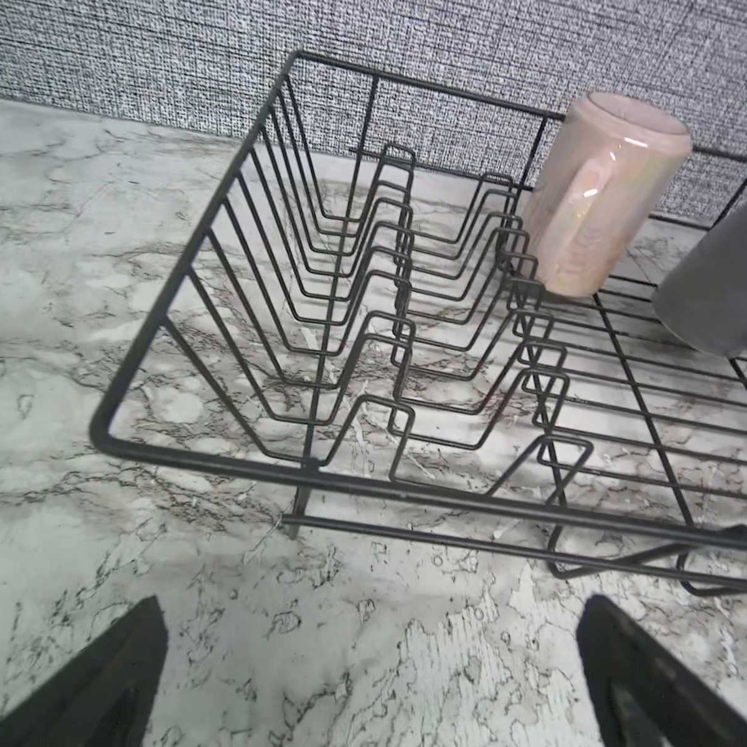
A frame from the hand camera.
how far left right up down to get on the grey mug
[cm] right: 27.1 centimetres, up: 0.9 centimetres
Along the gripper's pointing direction, would the grey mug lie beyond a 20 centimetres advance? Return a boolean. true
